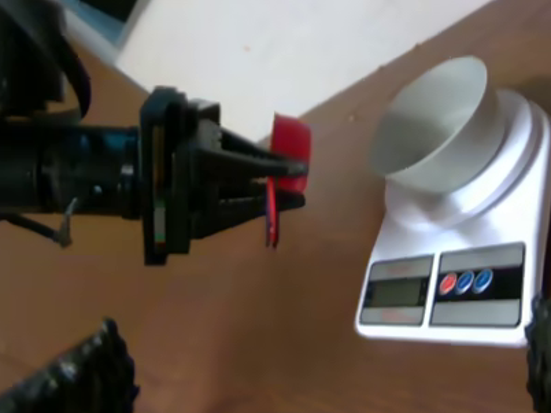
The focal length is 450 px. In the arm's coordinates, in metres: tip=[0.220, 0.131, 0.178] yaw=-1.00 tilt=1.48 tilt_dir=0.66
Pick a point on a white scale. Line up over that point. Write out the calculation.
White scale: at (451, 286)
Where the gripper would land: below the picture
Error right in the picture ≈ -0.026 m
Error up in the picture ≈ 0.159 m
Picture right, in the arm's axes = (cos(yaw), sin(yaw)) = (cos(-1.00), sin(-1.00)) = (0.540, -0.841)
Picture up, in the arm's axes = (-sin(yaw), cos(yaw)) = (0.841, 0.540)
Move = error right × picture right + error up × picture up = -0.026 × (0.540, -0.841) + 0.159 × (0.841, 0.540) = (0.120, 0.108) m
Goal = tip + move = (0.220, 0.131) + (0.120, 0.108) = (0.340, 0.239) m
Length of the move = √(0.120² + 0.108²) = 0.161 m
Lined up before moving (within 0.02 m)? 0.161 ≥ 0.02, so no
